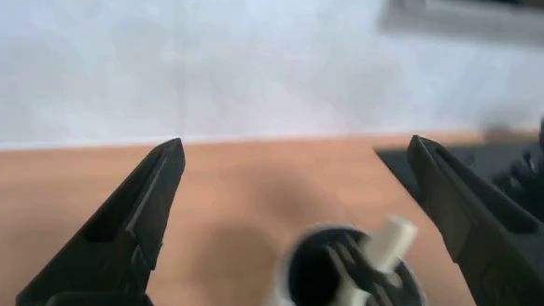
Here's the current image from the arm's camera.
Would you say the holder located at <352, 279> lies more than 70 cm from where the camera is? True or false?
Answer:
False.
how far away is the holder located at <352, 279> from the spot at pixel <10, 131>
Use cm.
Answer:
Around 68.1 cm.
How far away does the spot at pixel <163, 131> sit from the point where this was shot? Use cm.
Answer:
Around 70.6 cm.
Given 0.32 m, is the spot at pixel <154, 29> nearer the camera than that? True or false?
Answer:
False.
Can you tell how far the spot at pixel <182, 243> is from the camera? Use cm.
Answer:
Around 52.4 cm.
